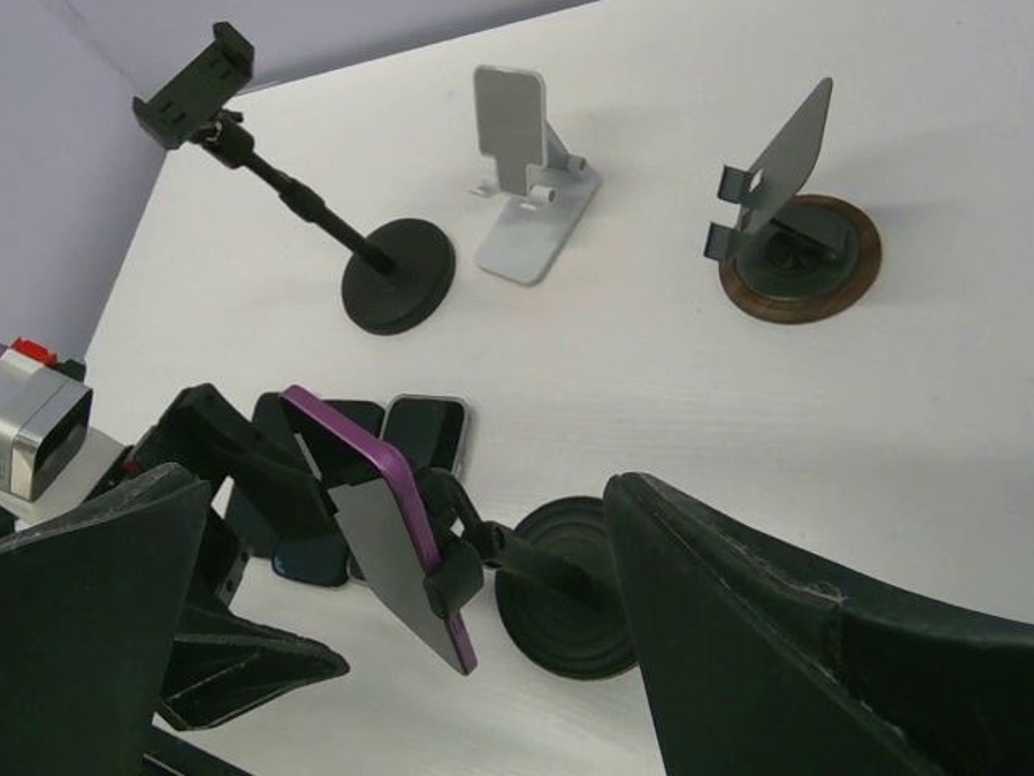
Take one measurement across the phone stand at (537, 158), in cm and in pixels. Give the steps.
Actual size ≈ 15.3 cm
Edge pixels: (537, 73), (537, 282)
Size in the image = 282 - 73 = 209 px
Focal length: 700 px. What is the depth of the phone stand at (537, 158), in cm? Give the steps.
Depth = focal length * actual size / size in the image = 700 * 15.3 / 209 = 51.2 cm
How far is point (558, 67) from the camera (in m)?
0.628
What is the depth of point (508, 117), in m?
0.498
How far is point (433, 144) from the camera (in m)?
0.672
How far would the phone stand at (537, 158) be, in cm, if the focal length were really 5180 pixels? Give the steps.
Depth = focal length * actual size / size in the image = 5180 * 15.3 / 209 = 379.2 cm
